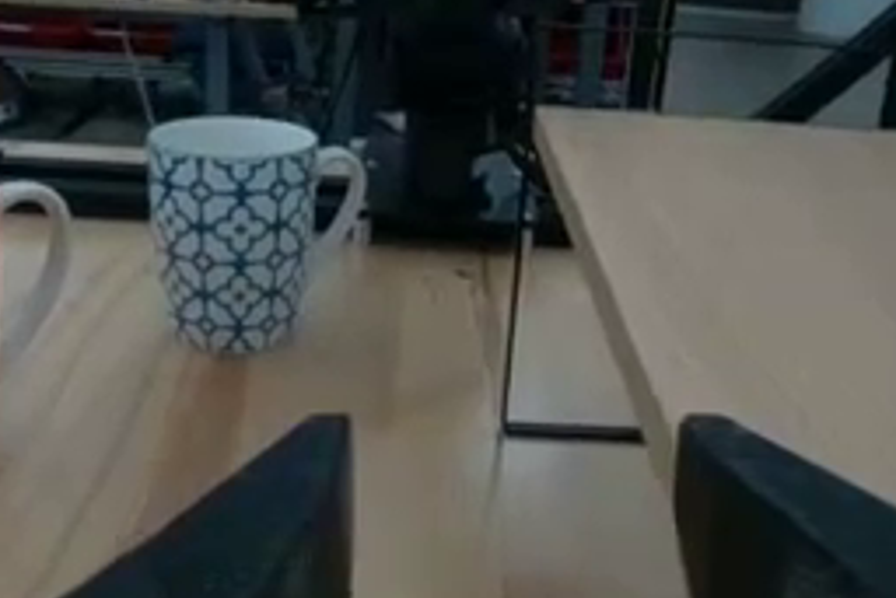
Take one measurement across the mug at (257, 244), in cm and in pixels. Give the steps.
Real size ≈ 11.8 cm
Endpoints: (257, 120), (257, 351)
Size in pixels = 351 - 120 = 231 px
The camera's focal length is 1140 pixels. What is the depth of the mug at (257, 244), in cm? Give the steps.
Depth = focal length * real size / size in pixels = 1140 * 11.8 / 231 = 58.2 cm
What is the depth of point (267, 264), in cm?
56.2
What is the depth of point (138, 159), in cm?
84.6
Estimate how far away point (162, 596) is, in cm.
6.9
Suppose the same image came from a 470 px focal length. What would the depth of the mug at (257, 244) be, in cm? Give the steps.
Depth = focal length * real size / size in pixels = 470 * 11.8 / 231 = 24.0 cm
